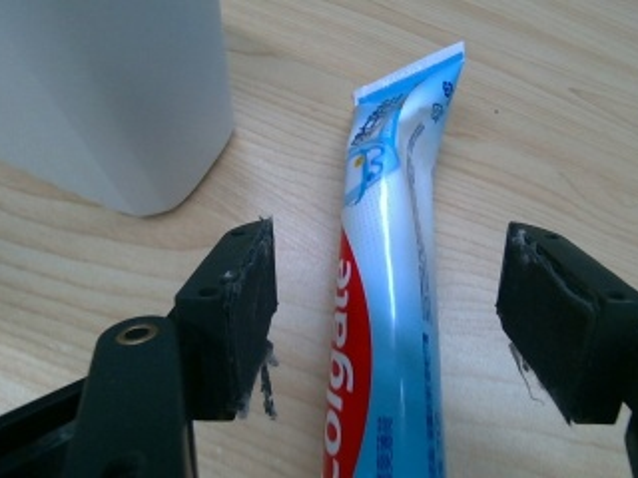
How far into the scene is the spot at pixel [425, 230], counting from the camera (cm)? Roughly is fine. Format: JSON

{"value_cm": 16}

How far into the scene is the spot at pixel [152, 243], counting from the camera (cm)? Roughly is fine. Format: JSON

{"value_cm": 18}

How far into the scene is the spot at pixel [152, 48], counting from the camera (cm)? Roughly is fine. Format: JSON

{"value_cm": 12}

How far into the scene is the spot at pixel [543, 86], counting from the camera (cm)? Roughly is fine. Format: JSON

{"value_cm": 23}

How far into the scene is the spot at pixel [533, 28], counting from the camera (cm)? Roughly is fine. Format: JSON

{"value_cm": 25}

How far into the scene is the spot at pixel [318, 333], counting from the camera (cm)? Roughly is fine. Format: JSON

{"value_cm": 17}

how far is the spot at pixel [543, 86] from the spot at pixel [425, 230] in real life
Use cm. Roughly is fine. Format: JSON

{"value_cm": 14}

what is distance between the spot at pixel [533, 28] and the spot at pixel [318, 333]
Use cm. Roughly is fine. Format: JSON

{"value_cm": 23}

